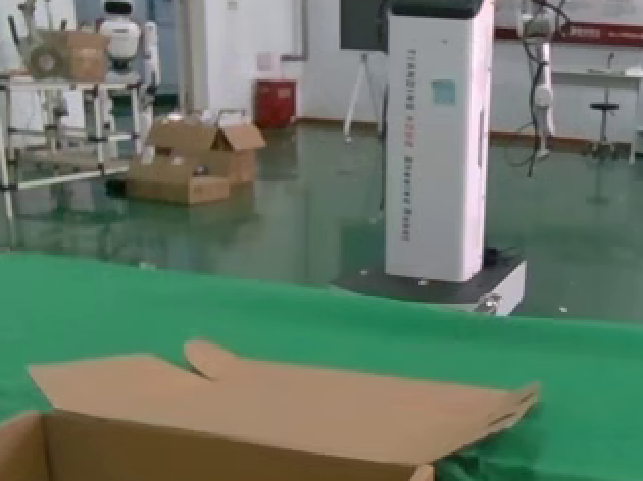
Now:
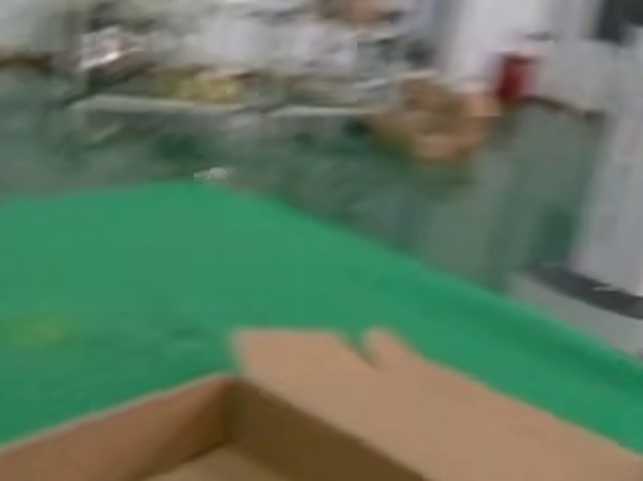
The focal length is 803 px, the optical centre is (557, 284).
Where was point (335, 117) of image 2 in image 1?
[85, 182]
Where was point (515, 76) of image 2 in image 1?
[273, 103]
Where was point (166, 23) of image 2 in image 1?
out of view
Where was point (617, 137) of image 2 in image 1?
[395, 132]
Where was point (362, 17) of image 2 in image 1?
[84, 71]
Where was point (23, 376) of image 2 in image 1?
out of view
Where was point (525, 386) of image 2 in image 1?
[367, 360]
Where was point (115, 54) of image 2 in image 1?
out of view
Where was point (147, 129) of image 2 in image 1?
out of view
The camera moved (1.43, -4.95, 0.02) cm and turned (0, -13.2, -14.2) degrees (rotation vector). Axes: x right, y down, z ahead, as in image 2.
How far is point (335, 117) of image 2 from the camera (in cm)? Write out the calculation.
Match in image 1: (85, 182)
Lens distortion: small
Without the rotation = (85, 182) rotated by (0, 13.2, 14.2) degrees = (340, 111)
Shift in y = 111 - 117 = -6 px, too small to triangulate
Depth by eye ≈ 518.9 cm
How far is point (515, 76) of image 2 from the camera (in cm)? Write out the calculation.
Match in image 1: (273, 103)
Lens distortion: small
Without the rotation = (273, 103) rotated by (0, 13.2, 14.2) degrees = (517, 72)
Shift in y = 72 - 76 = -4 px, too small to triangulate
Depth by eye ≈ 610.4 cm
